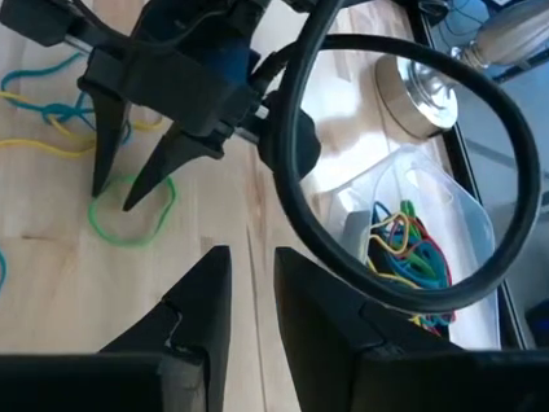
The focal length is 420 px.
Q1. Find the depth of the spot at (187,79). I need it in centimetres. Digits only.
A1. 18.1

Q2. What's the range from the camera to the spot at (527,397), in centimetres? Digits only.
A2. 3.9

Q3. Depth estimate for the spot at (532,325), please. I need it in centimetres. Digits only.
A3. 257.8

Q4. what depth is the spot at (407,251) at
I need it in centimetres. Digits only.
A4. 38.5

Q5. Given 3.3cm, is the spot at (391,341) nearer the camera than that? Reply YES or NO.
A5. NO.

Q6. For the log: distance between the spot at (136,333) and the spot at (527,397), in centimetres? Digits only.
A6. 4.7

